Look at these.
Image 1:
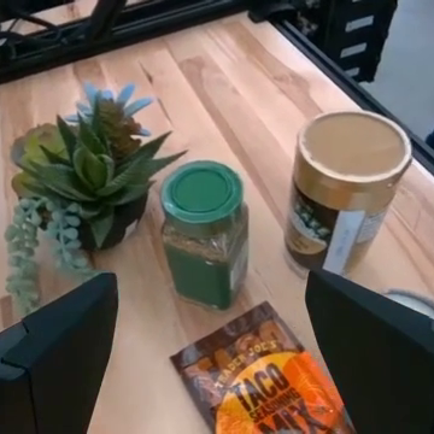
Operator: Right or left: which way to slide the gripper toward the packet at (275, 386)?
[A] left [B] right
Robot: [B] right
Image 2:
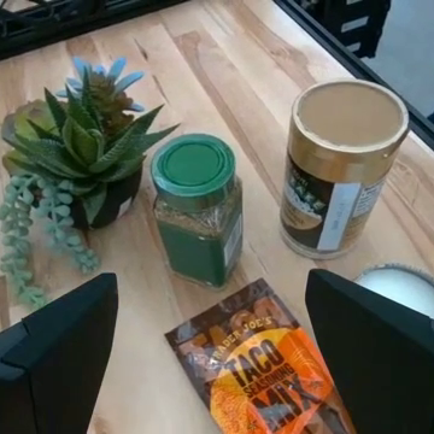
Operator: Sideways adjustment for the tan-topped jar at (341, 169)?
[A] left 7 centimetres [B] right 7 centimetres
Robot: [B] right 7 centimetres
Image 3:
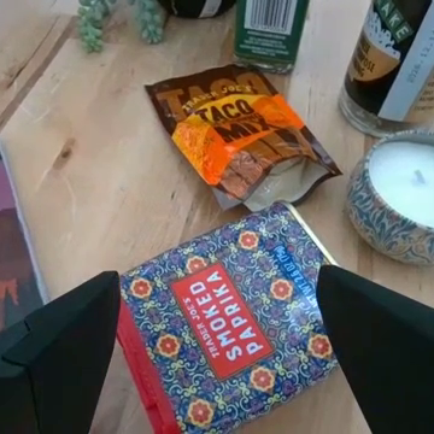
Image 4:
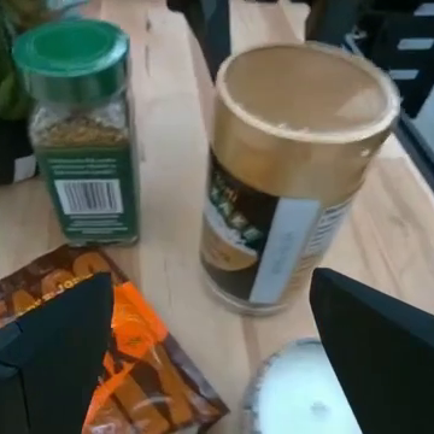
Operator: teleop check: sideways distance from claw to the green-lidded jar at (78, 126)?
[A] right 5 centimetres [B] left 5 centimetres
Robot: [B] left 5 centimetres
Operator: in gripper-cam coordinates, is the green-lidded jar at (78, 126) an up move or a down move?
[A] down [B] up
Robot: [B] up
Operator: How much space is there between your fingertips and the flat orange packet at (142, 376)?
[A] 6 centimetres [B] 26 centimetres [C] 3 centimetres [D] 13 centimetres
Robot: [A] 6 centimetres
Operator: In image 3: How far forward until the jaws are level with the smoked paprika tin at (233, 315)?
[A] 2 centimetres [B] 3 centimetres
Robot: [A] 2 centimetres
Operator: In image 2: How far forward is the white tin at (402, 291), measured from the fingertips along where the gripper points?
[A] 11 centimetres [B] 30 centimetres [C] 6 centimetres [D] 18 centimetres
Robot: [A] 11 centimetres
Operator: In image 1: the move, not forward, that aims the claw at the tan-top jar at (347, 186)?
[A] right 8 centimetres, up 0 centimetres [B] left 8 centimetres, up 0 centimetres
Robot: [A] right 8 centimetres, up 0 centimetres
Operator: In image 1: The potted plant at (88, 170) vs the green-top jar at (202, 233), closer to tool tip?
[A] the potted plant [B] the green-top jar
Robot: [B] the green-top jar
